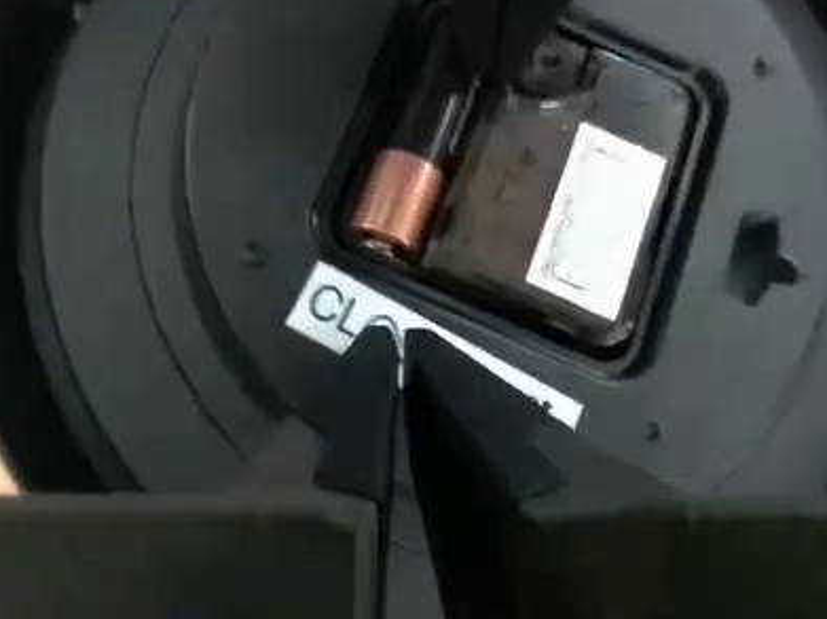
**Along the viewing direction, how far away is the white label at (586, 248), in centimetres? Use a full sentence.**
The camera is separated from the white label at (586, 248) by 15.8 centimetres.

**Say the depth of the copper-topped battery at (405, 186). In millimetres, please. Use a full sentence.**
The camera is separated from the copper-topped battery at (405, 186) by 153 millimetres.

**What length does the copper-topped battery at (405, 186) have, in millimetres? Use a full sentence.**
Tip to tip, the copper-topped battery at (405, 186) measures about 43 millimetres.

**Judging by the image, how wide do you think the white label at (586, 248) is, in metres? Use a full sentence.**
Width-wise, the white label at (586, 248) comes in at 0.023 metres.

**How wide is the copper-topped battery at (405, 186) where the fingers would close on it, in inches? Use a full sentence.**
The copper-topped battery at (405, 186) is roughly 0.5 inches across.

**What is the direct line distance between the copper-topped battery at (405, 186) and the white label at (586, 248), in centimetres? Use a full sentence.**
Between the copper-topped battery at (405, 186) and the white label at (586, 248), the distance is 4.5 centimetres.

